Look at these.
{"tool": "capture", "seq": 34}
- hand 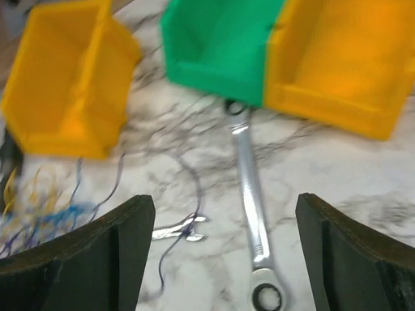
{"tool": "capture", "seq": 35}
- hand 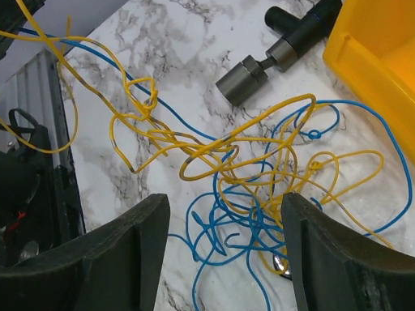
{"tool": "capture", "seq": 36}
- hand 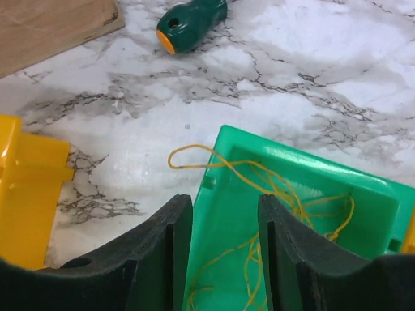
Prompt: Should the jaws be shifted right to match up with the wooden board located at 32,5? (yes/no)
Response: No

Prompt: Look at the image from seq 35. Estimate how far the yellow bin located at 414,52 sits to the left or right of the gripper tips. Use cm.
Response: 14.0 cm to the right

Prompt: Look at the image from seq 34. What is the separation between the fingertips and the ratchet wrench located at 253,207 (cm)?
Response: Approx. 17.4 cm

